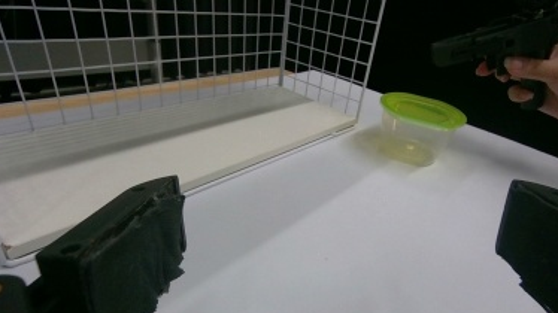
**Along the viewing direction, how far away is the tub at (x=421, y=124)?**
36.2 cm.

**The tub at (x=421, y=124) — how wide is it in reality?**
7.9 cm.

